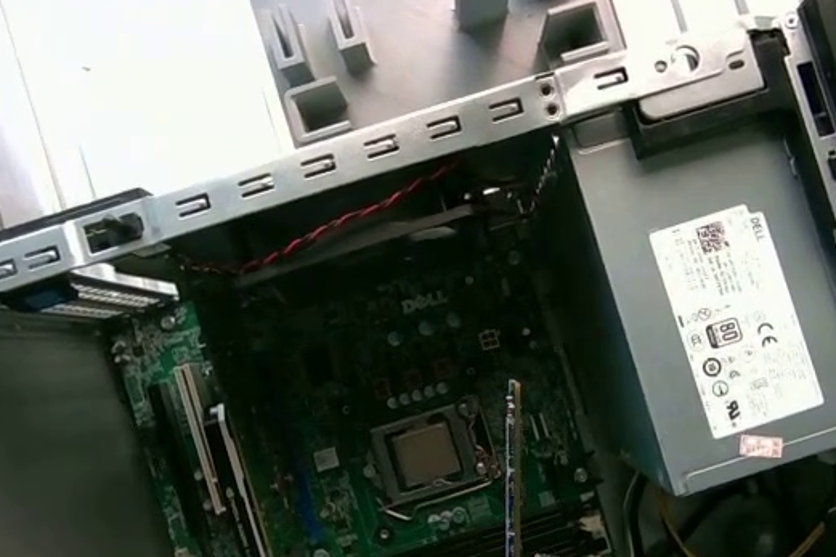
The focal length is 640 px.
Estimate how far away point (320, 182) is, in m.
0.213
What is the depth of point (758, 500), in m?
0.378
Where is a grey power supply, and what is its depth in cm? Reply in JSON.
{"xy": [721, 373], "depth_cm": 22.8}
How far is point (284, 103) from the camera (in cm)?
37.6
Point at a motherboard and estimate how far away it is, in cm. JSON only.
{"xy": [318, 406], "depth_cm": 36.8}
